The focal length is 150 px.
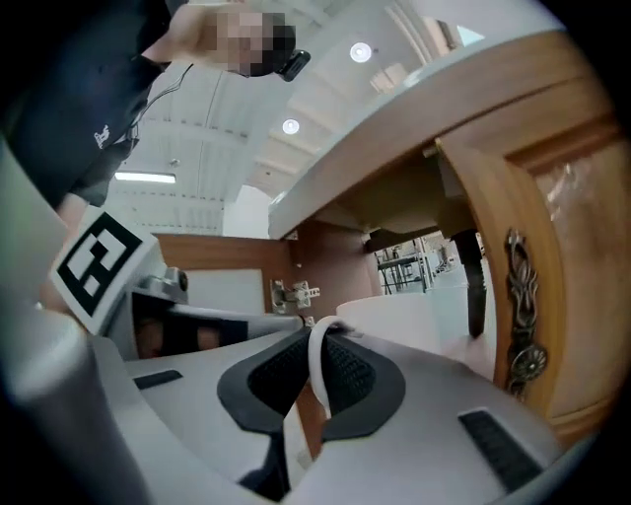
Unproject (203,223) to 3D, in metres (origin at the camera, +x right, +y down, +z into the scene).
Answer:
(-3.193, -0.880, 3.561)

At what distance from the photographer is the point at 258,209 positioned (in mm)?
3848

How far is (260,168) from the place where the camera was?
573.7 centimetres

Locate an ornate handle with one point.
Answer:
(522,306)

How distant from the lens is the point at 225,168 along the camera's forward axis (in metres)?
2.182

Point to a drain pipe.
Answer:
(476, 282)

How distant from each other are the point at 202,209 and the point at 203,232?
118.3 cm

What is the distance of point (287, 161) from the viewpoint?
5720 millimetres

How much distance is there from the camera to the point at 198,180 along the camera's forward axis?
7.310ft

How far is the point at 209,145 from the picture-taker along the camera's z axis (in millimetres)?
1654

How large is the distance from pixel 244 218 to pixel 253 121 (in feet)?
7.467

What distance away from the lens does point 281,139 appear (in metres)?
4.580

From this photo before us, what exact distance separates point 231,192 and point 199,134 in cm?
141.0

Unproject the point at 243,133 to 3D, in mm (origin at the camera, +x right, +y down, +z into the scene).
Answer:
(-1062, -1743, 1661)

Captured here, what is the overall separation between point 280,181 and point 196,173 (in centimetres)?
528.4

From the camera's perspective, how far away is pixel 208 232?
3.976 meters
